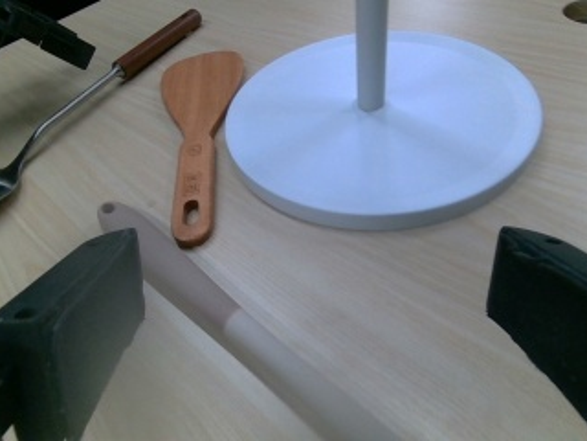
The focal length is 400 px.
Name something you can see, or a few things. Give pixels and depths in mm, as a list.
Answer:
- beige utensil handle (232, 322): 191 mm

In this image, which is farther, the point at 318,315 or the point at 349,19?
the point at 349,19

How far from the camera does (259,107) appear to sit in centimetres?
28.8

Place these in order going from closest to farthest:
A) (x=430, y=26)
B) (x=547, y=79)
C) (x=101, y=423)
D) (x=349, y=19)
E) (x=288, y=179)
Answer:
1. (x=101, y=423)
2. (x=288, y=179)
3. (x=547, y=79)
4. (x=430, y=26)
5. (x=349, y=19)

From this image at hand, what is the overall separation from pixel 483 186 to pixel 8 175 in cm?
31.7

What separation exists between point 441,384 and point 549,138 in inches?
6.69

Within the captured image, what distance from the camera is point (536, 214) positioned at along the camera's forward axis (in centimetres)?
20.8

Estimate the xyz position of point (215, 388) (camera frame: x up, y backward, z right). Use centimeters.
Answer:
(-7.3, -17.2, -3.4)

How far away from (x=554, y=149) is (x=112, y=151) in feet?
0.97

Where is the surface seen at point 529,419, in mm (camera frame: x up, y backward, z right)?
(-74, -150, 87)

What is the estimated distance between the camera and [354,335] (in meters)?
0.18

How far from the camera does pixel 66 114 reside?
1.095ft

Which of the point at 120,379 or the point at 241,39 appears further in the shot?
the point at 241,39

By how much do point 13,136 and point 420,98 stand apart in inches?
13.08

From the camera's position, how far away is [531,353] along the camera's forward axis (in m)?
0.09

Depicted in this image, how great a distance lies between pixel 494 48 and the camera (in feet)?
1.03

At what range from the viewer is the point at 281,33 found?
38.3 cm

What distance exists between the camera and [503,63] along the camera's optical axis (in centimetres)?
28.1
